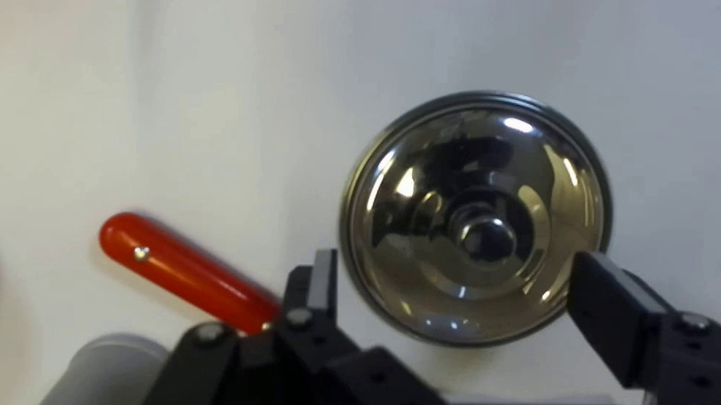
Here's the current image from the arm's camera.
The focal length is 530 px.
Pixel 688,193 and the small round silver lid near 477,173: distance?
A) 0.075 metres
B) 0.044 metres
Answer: A
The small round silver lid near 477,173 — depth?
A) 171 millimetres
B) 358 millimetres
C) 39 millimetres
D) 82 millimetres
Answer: A
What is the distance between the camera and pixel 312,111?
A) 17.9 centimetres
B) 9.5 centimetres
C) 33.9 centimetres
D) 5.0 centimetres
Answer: A
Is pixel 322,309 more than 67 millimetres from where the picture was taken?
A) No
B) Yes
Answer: B
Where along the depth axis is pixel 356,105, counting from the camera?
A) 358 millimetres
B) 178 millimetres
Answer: B
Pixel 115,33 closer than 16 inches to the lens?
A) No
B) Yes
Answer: B
